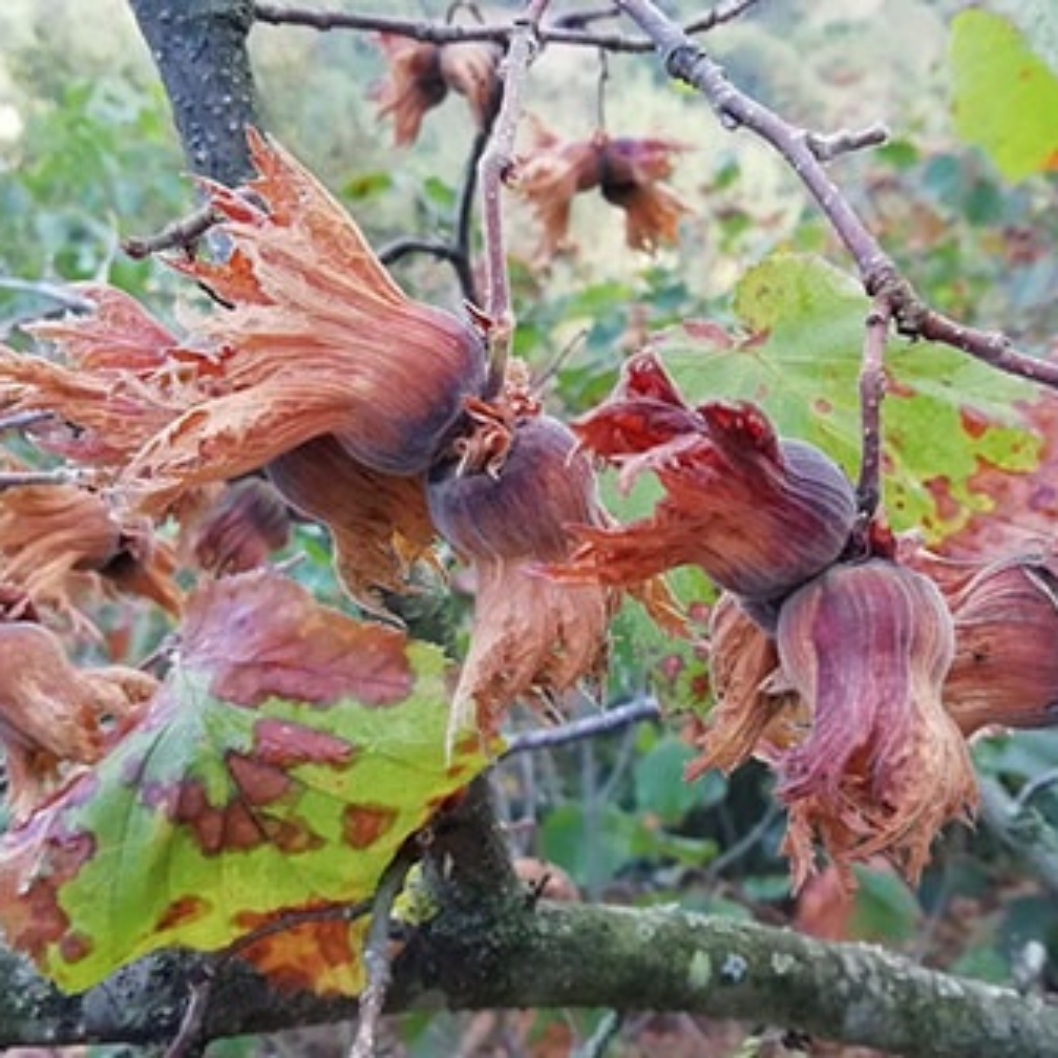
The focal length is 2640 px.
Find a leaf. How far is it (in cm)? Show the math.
Position in the image: (240, 795)
Opposite edges: (33, 958), (436, 650)
Size in pixels = sqrt((436 - 33)^2 + (958 - 650)^2) = 507 px
Physical size: about 7.5 cm
Depth = focal length * physical size / size in pixels = 2640 * 7.5 / 507 = 39.1 cm
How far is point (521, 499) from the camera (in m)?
0.334
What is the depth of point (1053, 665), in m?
0.337
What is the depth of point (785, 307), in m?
0.454
